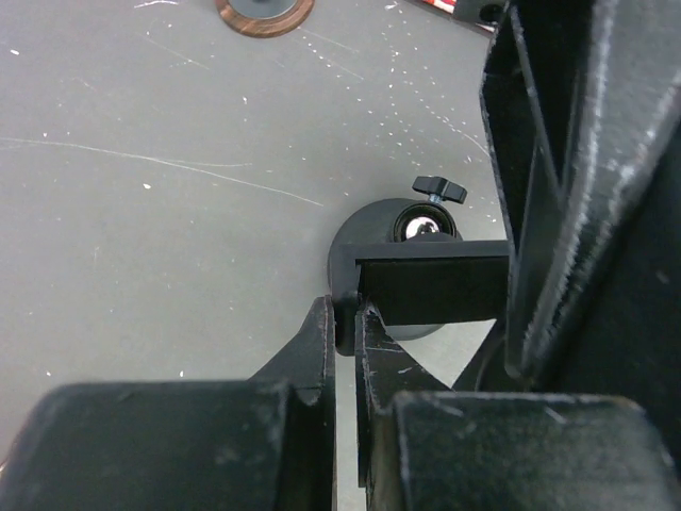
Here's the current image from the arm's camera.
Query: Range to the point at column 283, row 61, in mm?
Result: About 373 mm
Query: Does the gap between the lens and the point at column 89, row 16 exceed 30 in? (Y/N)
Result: N
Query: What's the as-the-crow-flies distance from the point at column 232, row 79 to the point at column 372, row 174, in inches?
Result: About 6.1 in
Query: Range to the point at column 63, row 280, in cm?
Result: About 33.9 cm
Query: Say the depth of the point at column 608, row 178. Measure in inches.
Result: About 2.5 in
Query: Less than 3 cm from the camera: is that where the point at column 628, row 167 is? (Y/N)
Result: N
